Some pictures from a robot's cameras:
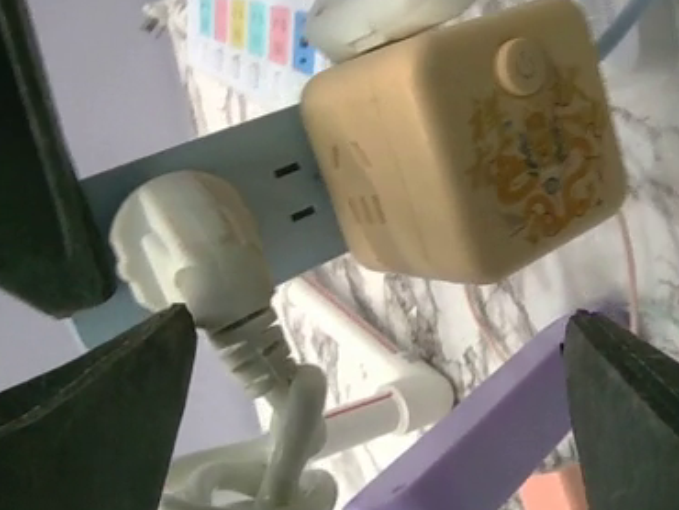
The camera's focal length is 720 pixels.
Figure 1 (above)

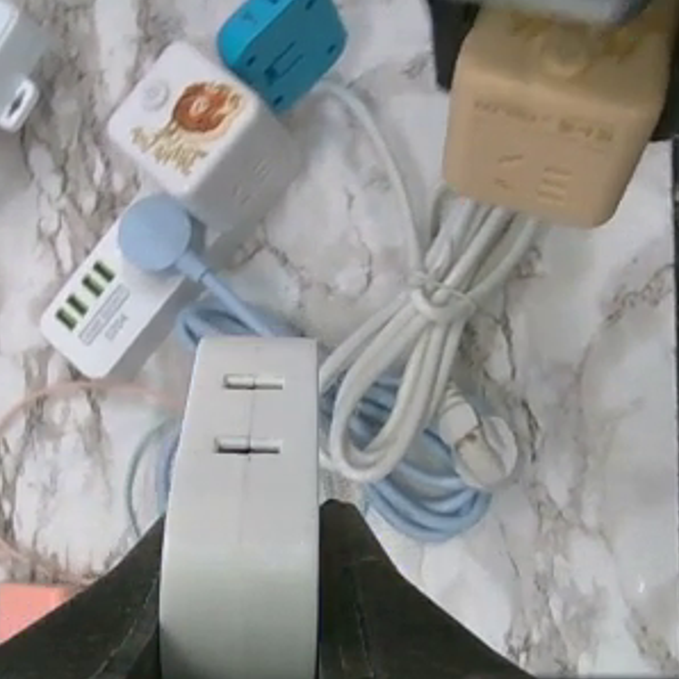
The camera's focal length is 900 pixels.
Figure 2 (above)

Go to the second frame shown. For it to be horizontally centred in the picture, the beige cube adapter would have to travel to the left.
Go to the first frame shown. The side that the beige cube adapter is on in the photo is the right.
